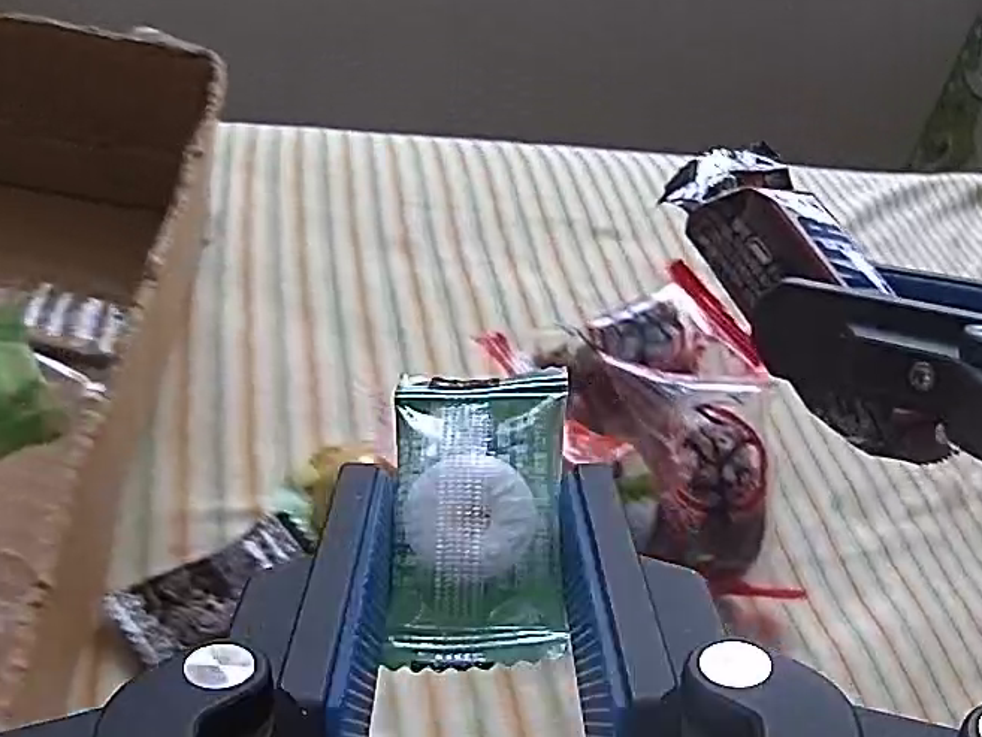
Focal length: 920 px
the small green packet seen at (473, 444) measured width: 20 millimetres.
